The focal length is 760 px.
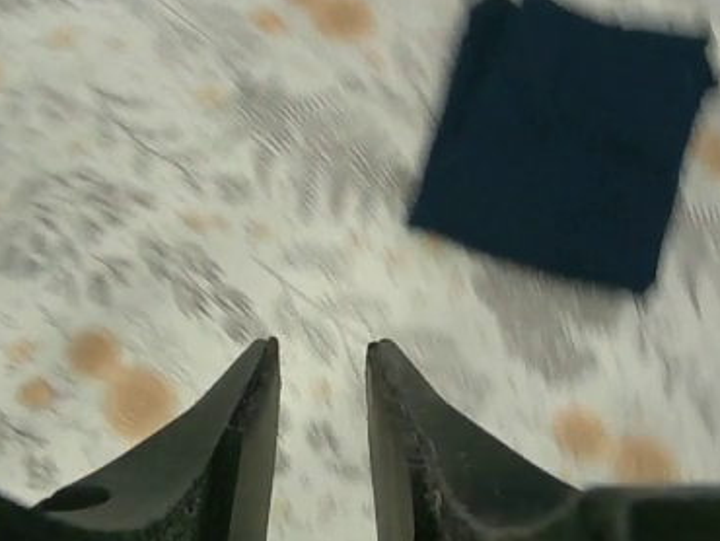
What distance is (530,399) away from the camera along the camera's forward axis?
0.449 m

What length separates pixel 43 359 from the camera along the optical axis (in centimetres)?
42.4

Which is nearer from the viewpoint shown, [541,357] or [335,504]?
[335,504]

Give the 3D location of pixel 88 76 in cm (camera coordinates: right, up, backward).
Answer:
(-18.5, 13.2, -50.8)

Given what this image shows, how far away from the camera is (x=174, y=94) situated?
0.510m

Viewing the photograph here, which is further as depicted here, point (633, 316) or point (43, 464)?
point (633, 316)

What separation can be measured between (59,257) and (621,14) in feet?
1.478

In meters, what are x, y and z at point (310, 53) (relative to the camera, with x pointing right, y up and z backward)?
(-0.035, 0.154, -0.539)

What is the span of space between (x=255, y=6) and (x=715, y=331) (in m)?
0.383

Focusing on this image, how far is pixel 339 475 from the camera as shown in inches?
16.43

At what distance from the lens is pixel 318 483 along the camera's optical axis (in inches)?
16.29

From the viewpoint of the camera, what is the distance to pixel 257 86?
522 millimetres

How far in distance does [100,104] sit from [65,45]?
0.057 meters

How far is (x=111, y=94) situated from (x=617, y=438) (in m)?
0.387

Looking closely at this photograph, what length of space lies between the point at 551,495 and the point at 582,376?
40.2 cm

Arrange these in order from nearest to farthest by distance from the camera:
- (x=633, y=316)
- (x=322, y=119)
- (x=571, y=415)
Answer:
1. (x=571, y=415)
2. (x=633, y=316)
3. (x=322, y=119)

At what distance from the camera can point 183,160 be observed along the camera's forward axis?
1.605ft

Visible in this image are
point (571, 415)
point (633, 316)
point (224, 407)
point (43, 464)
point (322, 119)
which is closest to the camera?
point (224, 407)

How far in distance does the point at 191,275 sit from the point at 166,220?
4.1 cm

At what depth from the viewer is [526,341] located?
18.30 inches

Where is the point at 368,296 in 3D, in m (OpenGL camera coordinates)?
(0.005, -0.016, -0.464)

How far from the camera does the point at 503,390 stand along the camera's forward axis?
44.9 centimetres
